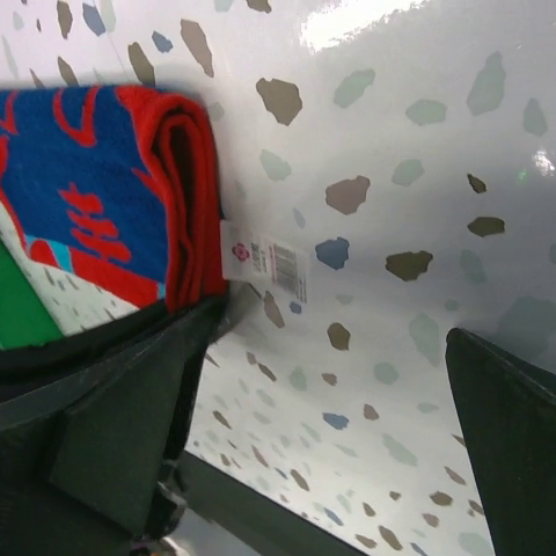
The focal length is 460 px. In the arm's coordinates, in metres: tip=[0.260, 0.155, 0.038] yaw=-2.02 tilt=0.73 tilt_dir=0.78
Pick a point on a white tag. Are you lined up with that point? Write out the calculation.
White tag: pixel (254, 257)
Spot straight below the gripper: (371, 292)
Error right in the picture ~ -0.062 m
Error up in the picture ~ -0.010 m, ignoring height (the point only appears above the landing spot because of the viewpoint)
Picture right, in the arm's axes = (cos(yaw), sin(yaw)) = (cos(-2.02), sin(-2.02)) = (-0.434, -0.901)
Picture up, in the arm's axes = (-sin(yaw), cos(yaw)) = (0.901, -0.434)
Move = error right * picture right + error up * picture up = -0.062 * (-0.434, -0.901) + (-0.010) * (0.901, -0.434) = (0.018, 0.060) m
Goal = tip + move = (0.260, 0.155) + (0.018, 0.060) = (0.278, 0.215) m
Distance to move = sqrt(0.018**2 + 0.060**2) = 0.063 m
Lined up (within 0.02 m)? 0.063 >= 0.02, so no
